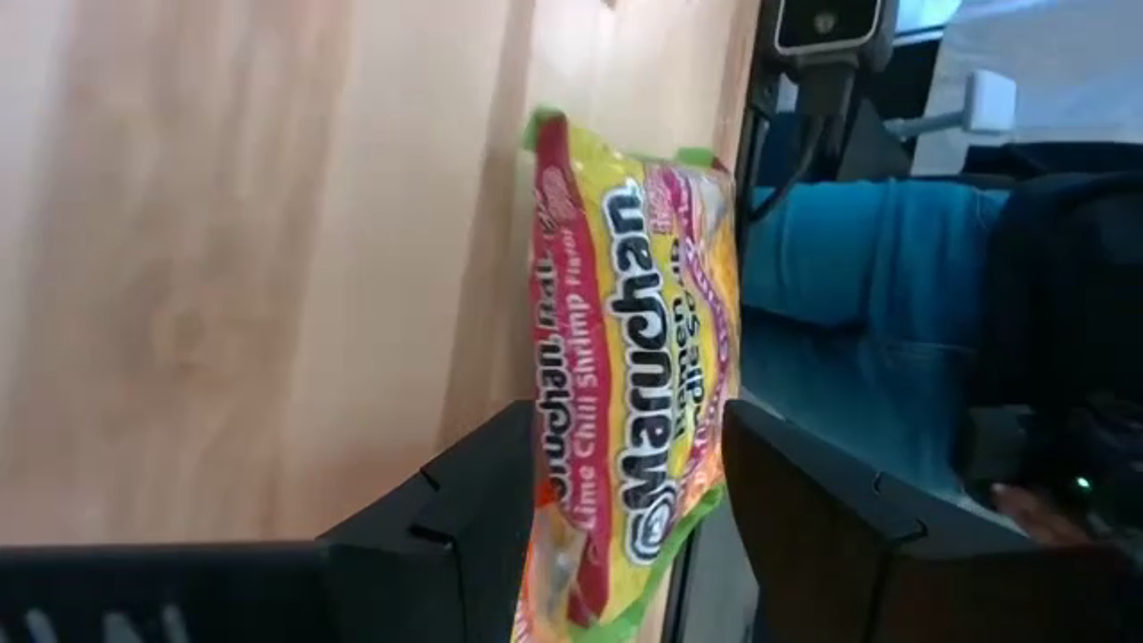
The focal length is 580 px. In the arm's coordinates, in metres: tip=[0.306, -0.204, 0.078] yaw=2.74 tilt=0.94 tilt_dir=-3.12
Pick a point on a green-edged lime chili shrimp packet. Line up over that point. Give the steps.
Green-edged lime chili shrimp packet: at (624, 358)
Going straight down, the gripper lands at: (416, 399)
Gap right in the picture ≈ 0.024 m
Gap up in the picture ≈ 0.011 m
Picture right, in the arm's axes = (cos(yaw), sin(yaw)) = (cos(2.74), sin(2.74)) = (-0.920, 0.391)
Picture up, in the arm's axes = (-sin(yaw), cos(yaw)) = (-0.391, -0.920)
Move = gap right * picture right + gap up * picture up = 0.024 * (-0.920, 0.391) + 0.011 * (-0.391, -0.920) = (-0.026, -0.001) m
Goal = tip + move = (0.306, -0.204) + (-0.026, -0.001) = (0.280, -0.205) m
Length of the move = sqrt((-0.026)^2 + (-0.001)^2) = 0.026 m
Lined up before the move (within 0.02 m)? 0.026 >= 0.02, so no
